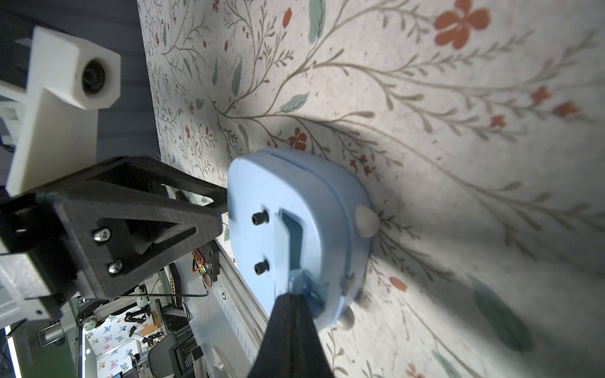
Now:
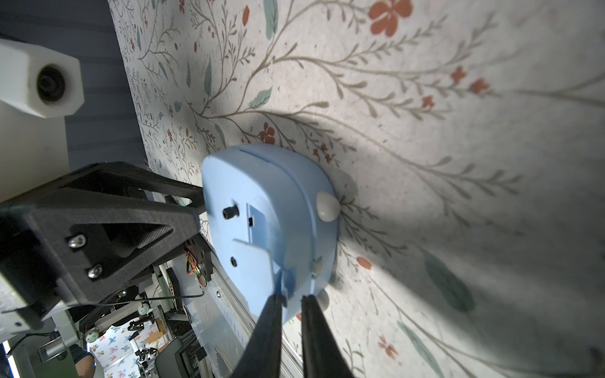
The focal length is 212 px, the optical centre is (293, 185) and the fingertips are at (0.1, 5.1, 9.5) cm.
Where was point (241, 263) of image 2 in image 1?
[266, 272]
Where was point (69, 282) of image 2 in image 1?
[89, 275]
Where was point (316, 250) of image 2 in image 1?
[350, 266]
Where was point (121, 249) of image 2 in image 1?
[138, 243]
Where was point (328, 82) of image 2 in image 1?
[376, 91]
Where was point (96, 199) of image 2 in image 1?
[125, 194]
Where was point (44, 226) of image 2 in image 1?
[73, 217]
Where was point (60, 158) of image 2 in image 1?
[89, 149]
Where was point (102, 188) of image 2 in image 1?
[128, 182]
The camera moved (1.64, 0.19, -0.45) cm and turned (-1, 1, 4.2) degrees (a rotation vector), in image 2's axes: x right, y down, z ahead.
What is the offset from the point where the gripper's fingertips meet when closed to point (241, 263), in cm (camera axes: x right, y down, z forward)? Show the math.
In image 1: (266, 272)
Lens distortion: small
With the camera's turn undone = (266, 272) rotated by (1, -1, -4.2) degrees = (269, 270)
Shift in x = 269 - 241 = 28 px
Pixels from centre = 269 - 293 = -24 px
Depth = (focal length * move right - pixels from centre * move ahead) / shift = (212 * 1.64 - (-24) * (-0.45)) / 28 = (347.68 - 10.8) / 28 = 336.88 / 28 = 12.0 cm
Right of the camera ≈ -2.9 cm
Down from the camera ≈ 4.1 cm
From the fingertips = (right, down, depth) - fingertips = (-2.9, 4.1, 12.0) - (0.1, 5.1, 9.5) = (-3.0, -1.0, 2.5) cm
Between the fingers? no
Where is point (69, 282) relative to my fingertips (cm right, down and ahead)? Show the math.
In image 1: (89, 275)
Lens distortion: small
With the camera's turn undone = (89, 275) rotated by (1, -1, -4.2) degrees = (91, 287)
Shift in x = 91 - 69 = 22 px
Pixels from centre = 91 - 293 = -202 px
Depth = (focal length * move right - pixels from centre * move ahead) / shift = (212 * 1.64 - (-202) * (-0.45)) / 22 = (347.68 - 90.9) / 22 = 256.78 / 22 = 11.7 cm
Right of the camera ≈ -12.4 cm
Down from the camera ≈ 5.0 cm
From the fingertips = (right, down, depth) - fingertips = (-12.4, 5.0, 11.7) - (0.1, 5.1, 9.5) = (-12.5, -0.1, 2.2) cm
Between the fingers? no
